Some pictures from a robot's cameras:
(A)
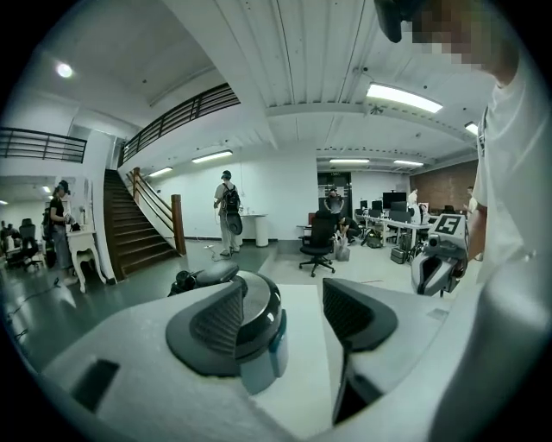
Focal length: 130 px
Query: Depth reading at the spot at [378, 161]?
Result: 12.7 feet, roughly.
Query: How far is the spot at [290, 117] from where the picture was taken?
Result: Looks like 6.8 feet.
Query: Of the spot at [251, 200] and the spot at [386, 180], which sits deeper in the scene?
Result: The spot at [386, 180] is the farther one.
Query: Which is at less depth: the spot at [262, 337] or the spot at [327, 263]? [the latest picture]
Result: The spot at [262, 337] is nearer.
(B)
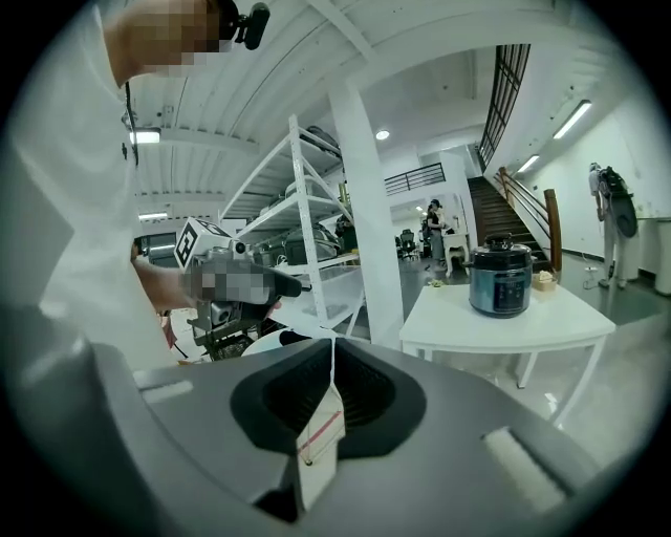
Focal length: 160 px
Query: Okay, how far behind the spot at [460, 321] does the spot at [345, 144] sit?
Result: I'd say 2.0 feet.
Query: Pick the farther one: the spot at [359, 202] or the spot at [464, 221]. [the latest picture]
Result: The spot at [464, 221] is more distant.
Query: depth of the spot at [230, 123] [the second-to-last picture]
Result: Approximately 7.0 feet.
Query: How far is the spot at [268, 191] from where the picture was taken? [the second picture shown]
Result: Close to 5.2 feet.
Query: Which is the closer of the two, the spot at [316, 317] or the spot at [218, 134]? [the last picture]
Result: The spot at [316, 317] is closest.
